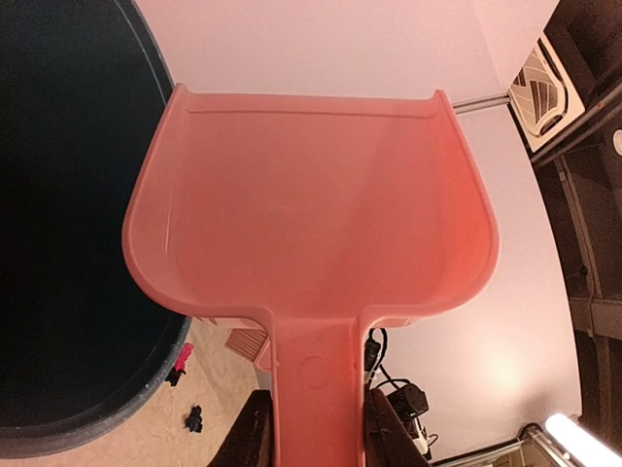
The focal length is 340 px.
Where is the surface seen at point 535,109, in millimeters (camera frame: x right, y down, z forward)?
(1937, -1078, 2399)

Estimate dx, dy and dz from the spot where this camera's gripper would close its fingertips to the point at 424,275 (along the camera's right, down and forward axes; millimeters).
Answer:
(46, -33, 44)

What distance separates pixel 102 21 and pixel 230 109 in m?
0.121

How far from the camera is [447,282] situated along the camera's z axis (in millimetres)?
132

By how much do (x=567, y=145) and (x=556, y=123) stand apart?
1.025 feet

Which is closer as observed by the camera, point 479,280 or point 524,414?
point 479,280

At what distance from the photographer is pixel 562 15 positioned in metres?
1.937

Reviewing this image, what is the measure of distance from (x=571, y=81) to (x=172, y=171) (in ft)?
9.301

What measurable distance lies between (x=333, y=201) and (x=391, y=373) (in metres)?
0.865

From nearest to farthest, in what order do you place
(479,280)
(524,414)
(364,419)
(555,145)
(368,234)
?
1. (364,419)
2. (479,280)
3. (368,234)
4. (524,414)
5. (555,145)

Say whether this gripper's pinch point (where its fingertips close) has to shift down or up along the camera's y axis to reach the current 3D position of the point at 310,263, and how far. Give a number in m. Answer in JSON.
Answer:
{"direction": "up", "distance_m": 0.039}

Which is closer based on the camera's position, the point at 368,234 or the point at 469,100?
the point at 368,234

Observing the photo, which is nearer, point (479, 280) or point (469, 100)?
point (479, 280)

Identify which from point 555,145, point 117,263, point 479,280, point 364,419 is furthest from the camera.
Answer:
point 555,145

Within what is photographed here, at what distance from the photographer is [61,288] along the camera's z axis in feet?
0.647

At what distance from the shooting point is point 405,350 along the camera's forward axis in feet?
2.917

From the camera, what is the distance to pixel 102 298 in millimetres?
187

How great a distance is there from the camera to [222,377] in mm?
696

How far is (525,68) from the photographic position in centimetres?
228.4

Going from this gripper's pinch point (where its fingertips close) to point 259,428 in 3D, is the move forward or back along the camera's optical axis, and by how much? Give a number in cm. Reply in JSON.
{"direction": "back", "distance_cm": 2.1}

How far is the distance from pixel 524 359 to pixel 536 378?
0.269ft

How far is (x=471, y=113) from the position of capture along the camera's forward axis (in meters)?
0.925

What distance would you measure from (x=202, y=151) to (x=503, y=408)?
105.2cm

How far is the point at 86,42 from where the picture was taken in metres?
0.170

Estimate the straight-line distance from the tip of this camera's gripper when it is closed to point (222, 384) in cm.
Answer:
67.9

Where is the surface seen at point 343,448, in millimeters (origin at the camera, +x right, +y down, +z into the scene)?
(8, 56, 78)

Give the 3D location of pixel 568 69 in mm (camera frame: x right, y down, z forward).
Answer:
(1940, -1246, 1882)
